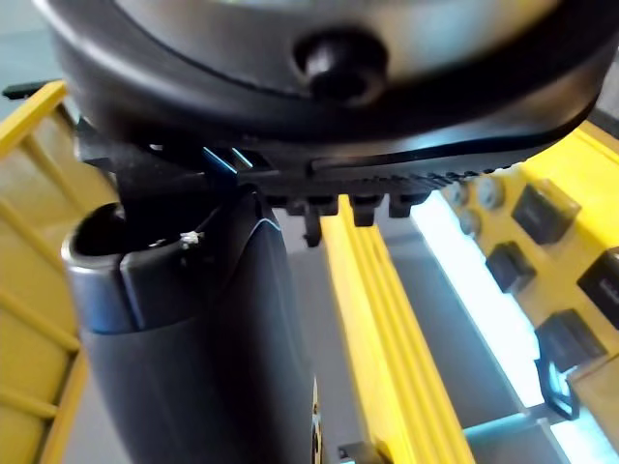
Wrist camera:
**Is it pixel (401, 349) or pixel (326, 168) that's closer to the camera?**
Pixel (326, 168) is closer to the camera.

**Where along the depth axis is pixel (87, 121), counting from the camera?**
That's 0.058 m.

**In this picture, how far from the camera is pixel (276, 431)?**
0.065 m.

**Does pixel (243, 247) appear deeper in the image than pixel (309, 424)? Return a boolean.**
False

